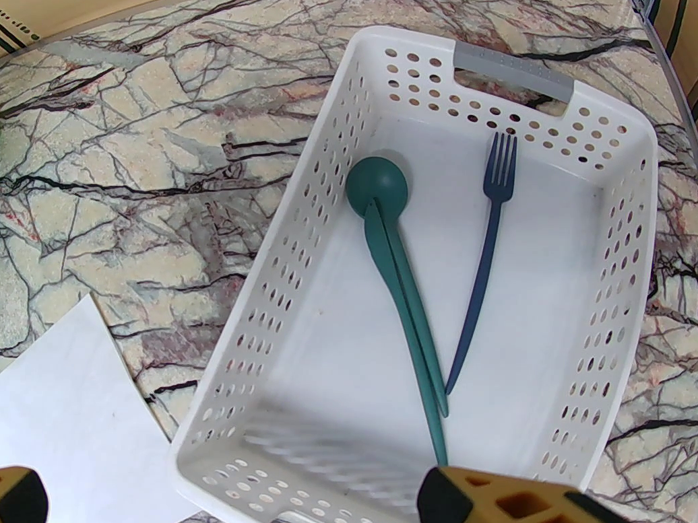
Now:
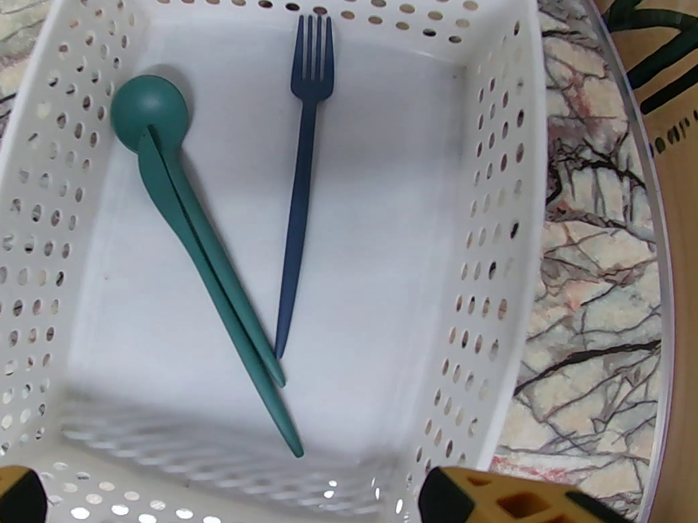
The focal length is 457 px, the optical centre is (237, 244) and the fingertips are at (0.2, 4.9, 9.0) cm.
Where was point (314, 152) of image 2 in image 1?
[496, 241]
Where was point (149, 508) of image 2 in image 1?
[318, 504]
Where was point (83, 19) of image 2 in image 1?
[346, 101]
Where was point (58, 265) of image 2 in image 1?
[290, 293]
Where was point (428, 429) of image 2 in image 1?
[544, 460]
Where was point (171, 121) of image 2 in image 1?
[396, 198]
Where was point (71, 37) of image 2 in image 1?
[339, 114]
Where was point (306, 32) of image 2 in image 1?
[498, 146]
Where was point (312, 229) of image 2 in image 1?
[486, 299]
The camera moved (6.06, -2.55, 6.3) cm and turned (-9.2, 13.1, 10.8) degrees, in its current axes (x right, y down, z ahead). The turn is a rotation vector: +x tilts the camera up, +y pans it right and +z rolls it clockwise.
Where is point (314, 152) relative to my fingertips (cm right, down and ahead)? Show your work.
In image 1: (496, 241)
Lens distortion: too large to triangulate
Depth by eye ~ 22.5 cm
Right of the camera ~ 3.9 cm
Down from the camera ~ -4.7 cm
Offset = (right, down, depth) - fingertips = (3.9, -4.7, 22.5) - (0.2, 4.9, 9.0) = (3.7, -9.6, 13.5) cm
Between the fingers? no
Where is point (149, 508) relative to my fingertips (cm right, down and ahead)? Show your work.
In image 1: (318, 504)
Lens distortion: small
With the camera's turn undone = (318, 504) rotated by (9.2, -13.1, -10.8) degrees = (247, 402)
Parallax in y = 402 - 508 = -106 px
Pixels from centre = 402 - 244 = 158 px
Depth = (focal length * move down - pixels from centre * move ahead) / parallax = (457 * (-2.55) - 158 * 6.3) / (-106) = (-1165.35 - 995.4) / (-106) = -2160.75 / (-106) = 20.4 cm
Right of the camera ~ -4.6 cm
Down from the camera ~ 13.9 cm
Offset = (right, down, depth) - fingertips = (-4.6, 13.9, 20.4) - (0.2, 4.9, 9.0) = (-4.8, 9.0, 11.4) cm
Between the fingers? no
